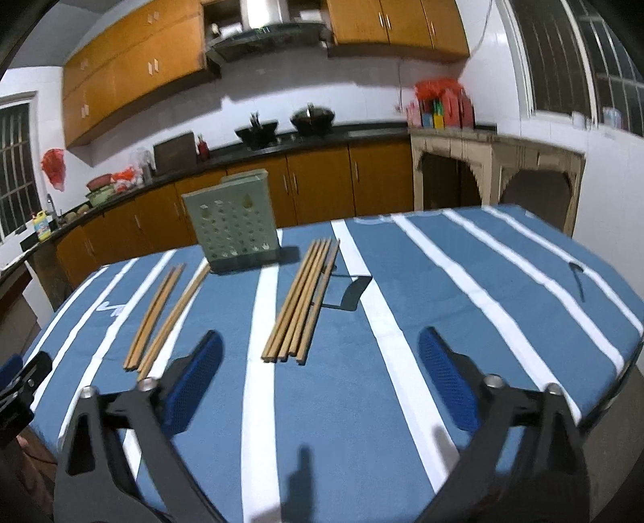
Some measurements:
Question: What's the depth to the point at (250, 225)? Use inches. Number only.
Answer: 14.7

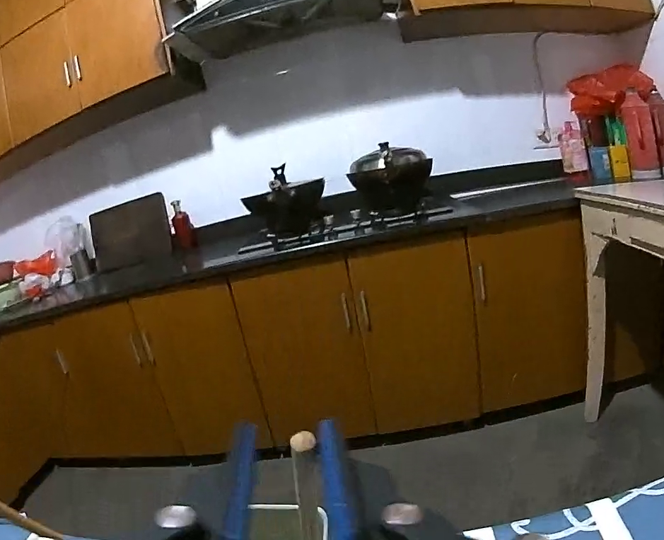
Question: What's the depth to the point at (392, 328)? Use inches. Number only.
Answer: 54.6

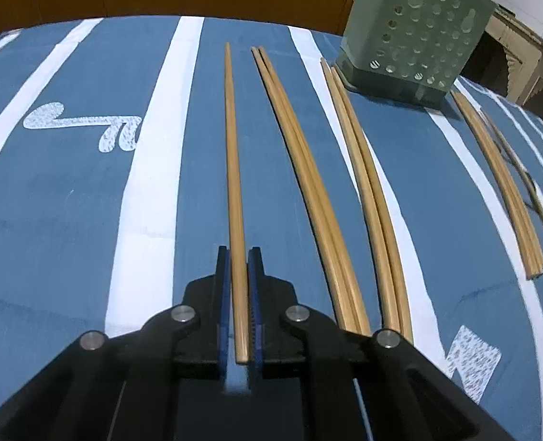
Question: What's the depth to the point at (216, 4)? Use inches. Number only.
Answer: 41.4

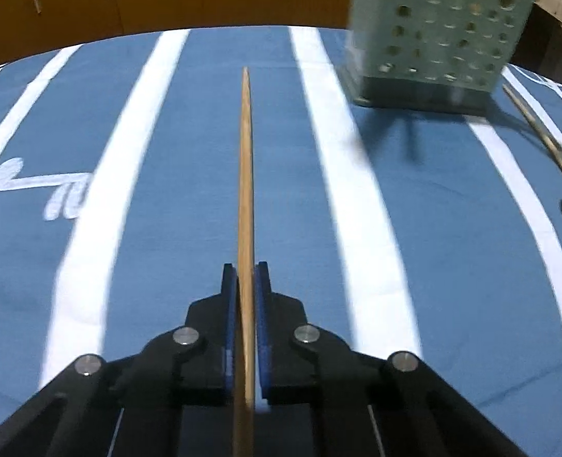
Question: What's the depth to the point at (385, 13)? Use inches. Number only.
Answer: 6.0

